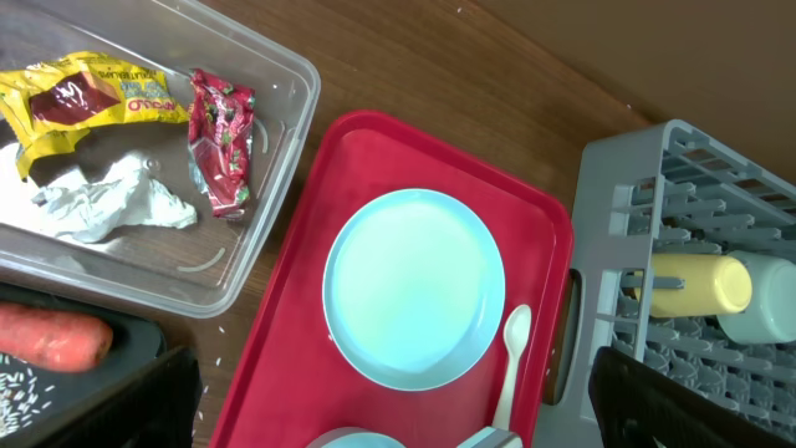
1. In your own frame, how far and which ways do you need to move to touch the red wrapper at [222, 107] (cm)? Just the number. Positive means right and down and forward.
[-14.4, -1.4, 26.7]
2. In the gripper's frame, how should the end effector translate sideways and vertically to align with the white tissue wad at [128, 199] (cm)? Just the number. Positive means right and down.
[-20.2, 4.3]
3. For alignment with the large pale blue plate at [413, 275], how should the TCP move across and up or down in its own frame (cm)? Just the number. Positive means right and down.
[1.5, 14.5]
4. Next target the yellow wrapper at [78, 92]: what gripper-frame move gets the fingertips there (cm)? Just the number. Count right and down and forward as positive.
[-21.4, -3.4, 20.8]
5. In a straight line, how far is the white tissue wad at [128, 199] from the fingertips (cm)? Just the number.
29.2
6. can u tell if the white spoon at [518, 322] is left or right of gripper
right
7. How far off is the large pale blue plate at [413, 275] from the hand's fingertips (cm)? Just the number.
29.9
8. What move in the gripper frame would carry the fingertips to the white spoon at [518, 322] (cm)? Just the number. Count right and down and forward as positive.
[12.6, 20.7, 26.5]
